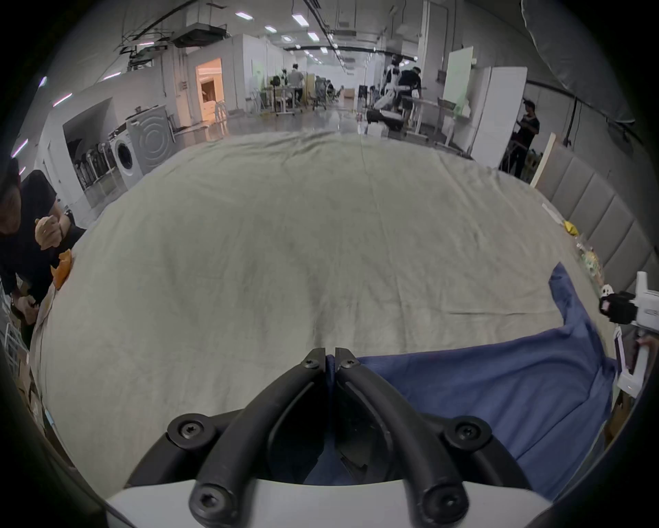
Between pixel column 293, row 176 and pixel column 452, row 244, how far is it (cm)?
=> The distance is about 33.8 centimeters.
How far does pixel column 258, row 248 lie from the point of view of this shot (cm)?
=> It's about 25.1 centimeters away.
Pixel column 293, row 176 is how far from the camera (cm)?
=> 39.1 centimeters from the camera.
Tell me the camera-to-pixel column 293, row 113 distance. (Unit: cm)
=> About 387.4 centimeters.
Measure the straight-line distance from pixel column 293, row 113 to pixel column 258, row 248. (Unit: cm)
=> Roughly 526.5 centimeters.
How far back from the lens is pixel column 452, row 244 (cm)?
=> About 27.9 centimeters.
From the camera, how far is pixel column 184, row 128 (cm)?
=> Estimated at 402.6 centimeters.
